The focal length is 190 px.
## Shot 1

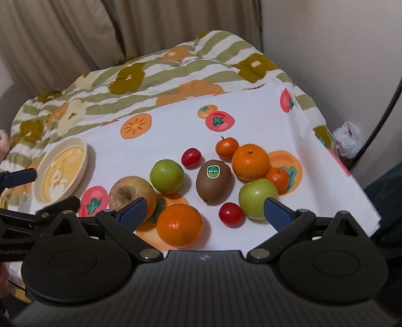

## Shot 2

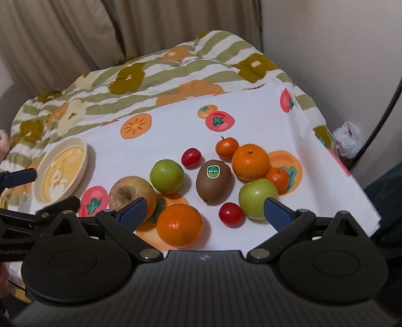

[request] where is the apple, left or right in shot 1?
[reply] Left
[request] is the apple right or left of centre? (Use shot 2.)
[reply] Left
